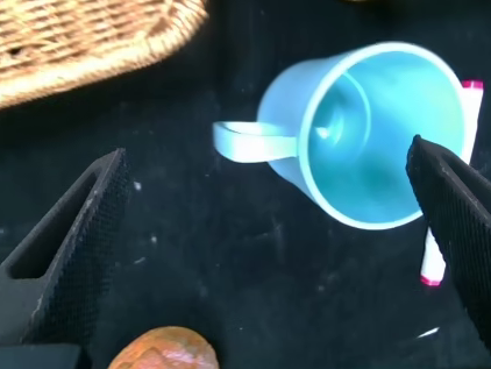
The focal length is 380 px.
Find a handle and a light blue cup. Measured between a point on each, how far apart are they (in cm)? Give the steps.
Handle: pixel (249, 141), depth ≈ 15.0 cm
Light blue cup: pixel (350, 104), depth ≈ 22.2 cm
Gap across the image ≈ 6.8 cm
Depth gap = 22.2 − 15.0 = 7.2 cm
Distance = √(gap across the image² + depth gap²) = √(6.8² + 7.2²) = 9.9 cm
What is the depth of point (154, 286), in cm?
24.2
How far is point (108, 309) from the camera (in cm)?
23.8
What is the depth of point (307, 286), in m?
0.267
